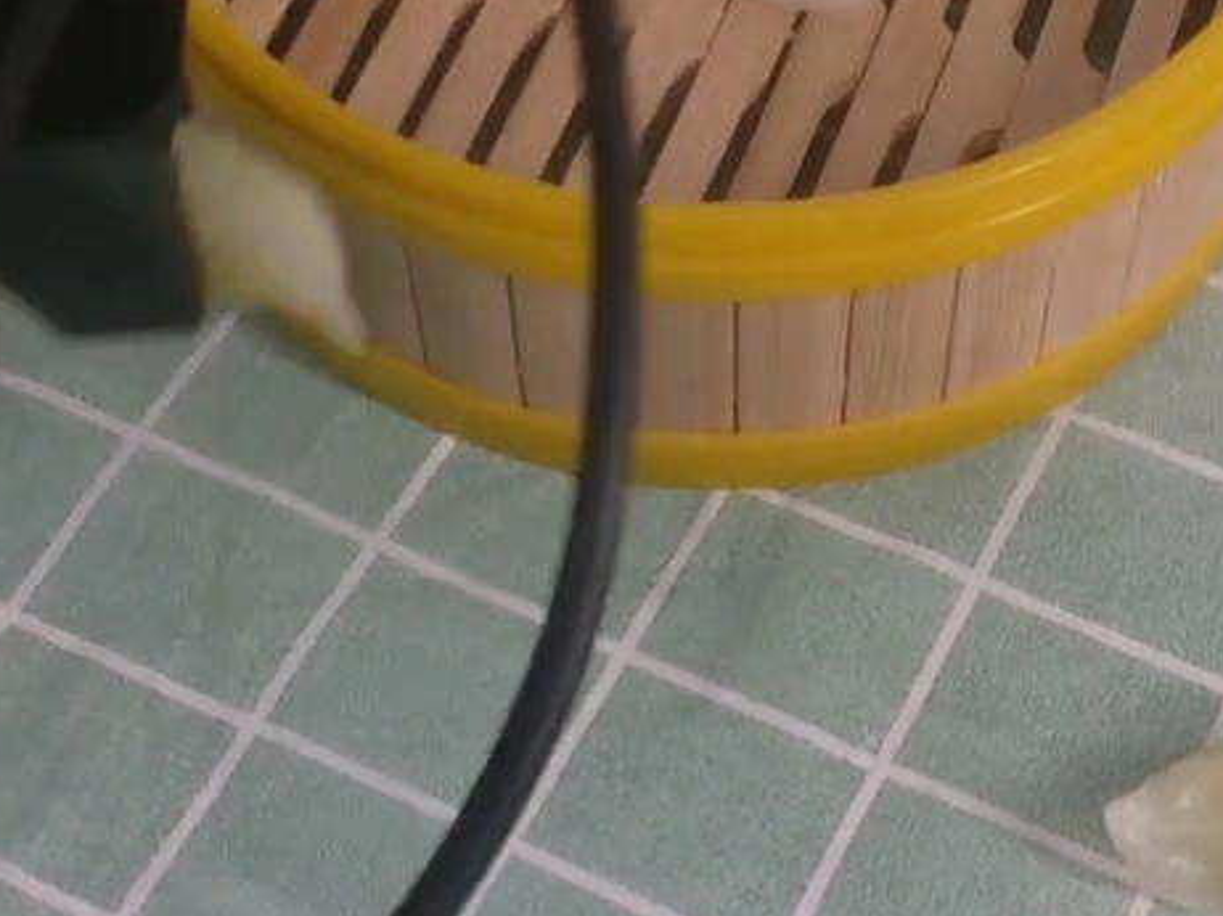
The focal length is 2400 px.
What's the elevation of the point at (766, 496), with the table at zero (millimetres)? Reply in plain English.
Its height is 0 mm.
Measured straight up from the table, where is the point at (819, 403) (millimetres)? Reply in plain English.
It's 23 mm up.
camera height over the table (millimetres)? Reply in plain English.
It's 355 mm up.
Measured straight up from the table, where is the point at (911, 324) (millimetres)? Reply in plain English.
Its height is 42 mm.
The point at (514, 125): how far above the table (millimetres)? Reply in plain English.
Its height is 28 mm.
